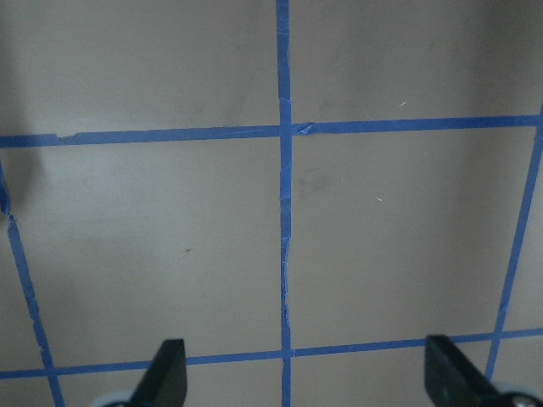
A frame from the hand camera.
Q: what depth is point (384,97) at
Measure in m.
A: 0.334 m
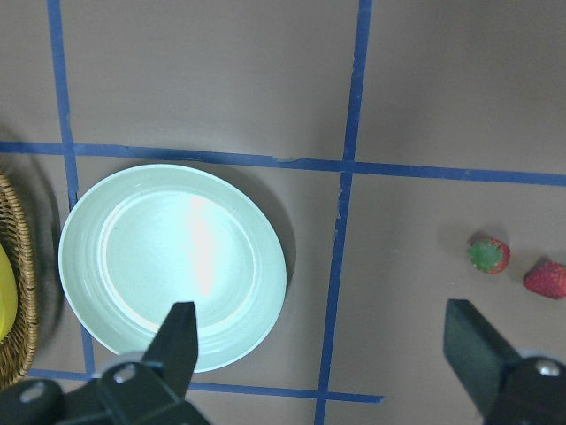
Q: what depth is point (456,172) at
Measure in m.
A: 0.346 m
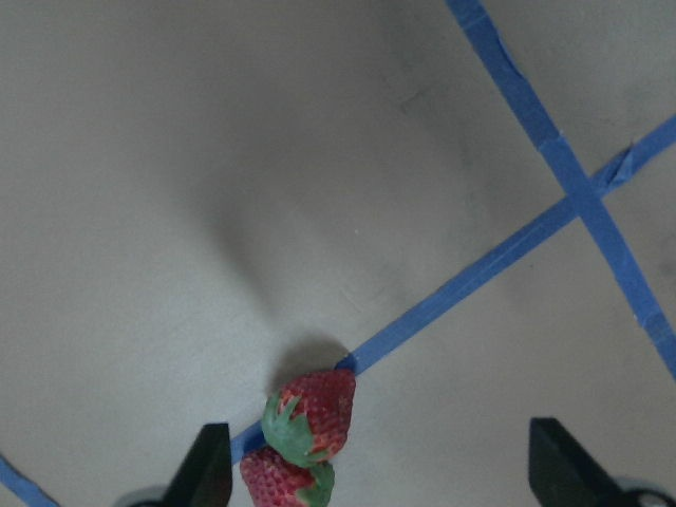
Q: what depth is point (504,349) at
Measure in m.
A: 0.198 m
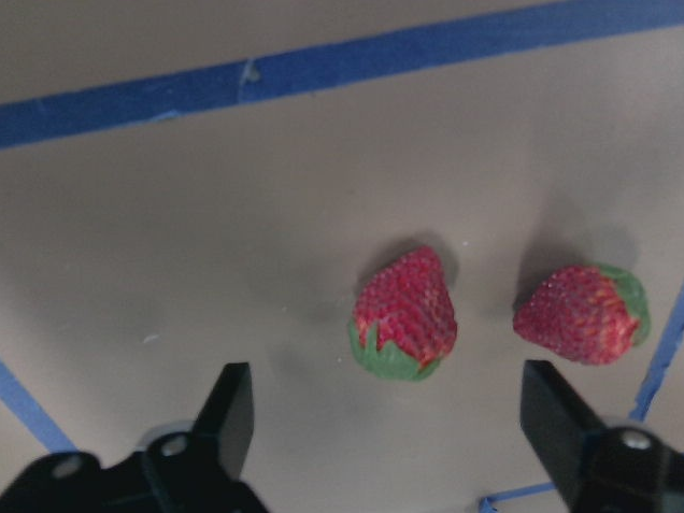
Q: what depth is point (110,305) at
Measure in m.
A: 0.148 m
